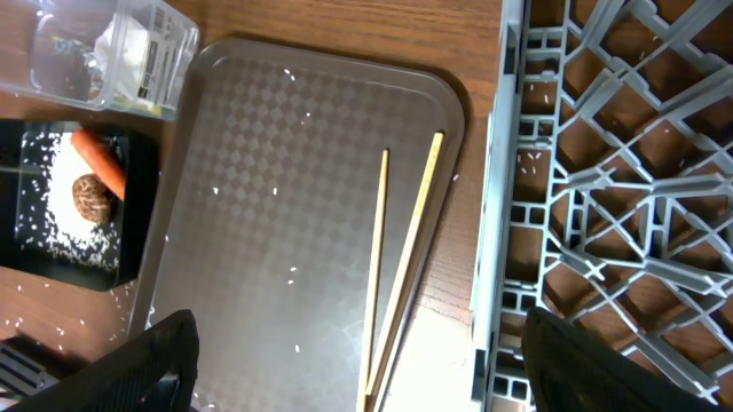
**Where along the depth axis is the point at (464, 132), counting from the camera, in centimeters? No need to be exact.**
31cm from the camera.

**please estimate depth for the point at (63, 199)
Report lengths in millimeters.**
Roughly 480mm from the viewpoint.

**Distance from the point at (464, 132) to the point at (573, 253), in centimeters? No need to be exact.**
About 13cm, straight-line.

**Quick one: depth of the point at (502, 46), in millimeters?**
I'd estimate 213mm.

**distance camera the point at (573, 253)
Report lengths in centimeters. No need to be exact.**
Depth: 27cm.

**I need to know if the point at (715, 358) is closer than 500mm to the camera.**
Yes

